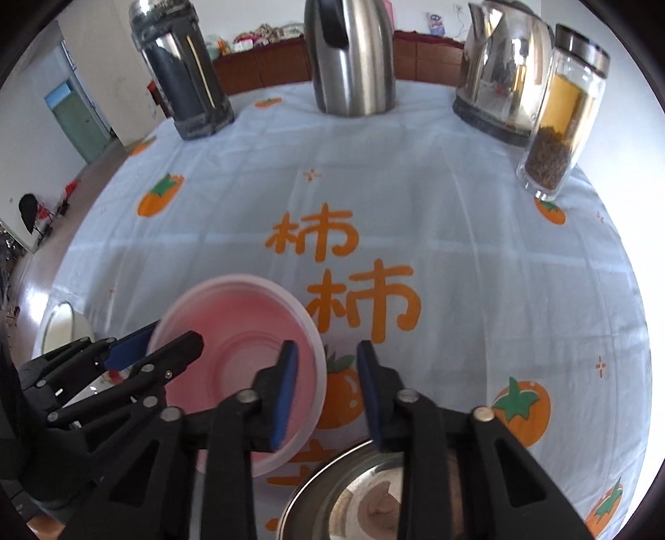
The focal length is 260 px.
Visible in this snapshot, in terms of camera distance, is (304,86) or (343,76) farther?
(304,86)

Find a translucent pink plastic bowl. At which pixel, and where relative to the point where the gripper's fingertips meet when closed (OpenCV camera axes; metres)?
(249,344), offset (-0.053, 0.005, 0.037)

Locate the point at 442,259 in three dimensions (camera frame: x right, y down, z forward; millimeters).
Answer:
(94, -20, 189)

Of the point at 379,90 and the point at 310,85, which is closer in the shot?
the point at 379,90

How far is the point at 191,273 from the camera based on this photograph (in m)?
0.220

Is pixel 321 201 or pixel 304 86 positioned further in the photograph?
pixel 304 86

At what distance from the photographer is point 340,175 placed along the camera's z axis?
250 mm

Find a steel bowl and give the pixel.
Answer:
(353, 494)

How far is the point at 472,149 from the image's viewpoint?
255 millimetres

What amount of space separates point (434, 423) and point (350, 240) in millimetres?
168

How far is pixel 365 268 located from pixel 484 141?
0.918 feet

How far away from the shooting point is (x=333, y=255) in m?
0.205

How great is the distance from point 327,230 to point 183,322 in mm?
138

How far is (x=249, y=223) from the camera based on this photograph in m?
0.236

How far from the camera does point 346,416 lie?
0.484 ft

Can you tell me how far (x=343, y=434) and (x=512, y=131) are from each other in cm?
42.6

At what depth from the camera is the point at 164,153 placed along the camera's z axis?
1.225ft

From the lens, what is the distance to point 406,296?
0.180 m

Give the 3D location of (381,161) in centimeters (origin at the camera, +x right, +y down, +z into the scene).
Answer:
(6.2, -13.6, 25.5)
